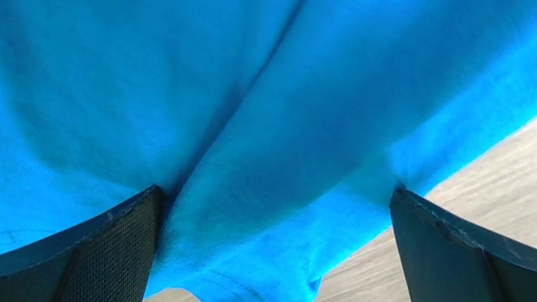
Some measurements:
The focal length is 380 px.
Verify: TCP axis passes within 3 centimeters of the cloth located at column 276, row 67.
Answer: No
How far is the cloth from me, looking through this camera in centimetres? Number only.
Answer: 10.7
